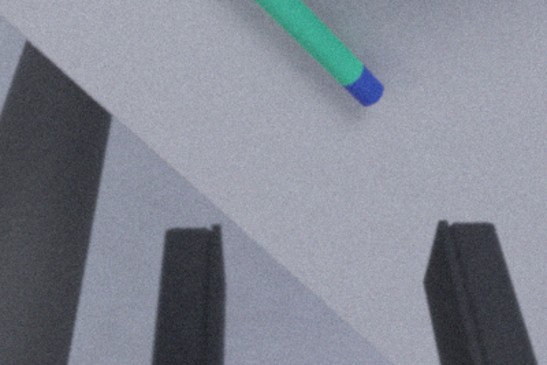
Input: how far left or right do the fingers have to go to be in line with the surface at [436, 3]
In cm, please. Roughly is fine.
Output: right 4 centimeters
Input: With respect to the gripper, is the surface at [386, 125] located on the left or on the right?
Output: right
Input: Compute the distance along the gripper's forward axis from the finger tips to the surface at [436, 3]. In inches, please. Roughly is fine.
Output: about 4 inches
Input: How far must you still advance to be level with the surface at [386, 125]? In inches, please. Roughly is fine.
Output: about 4 inches
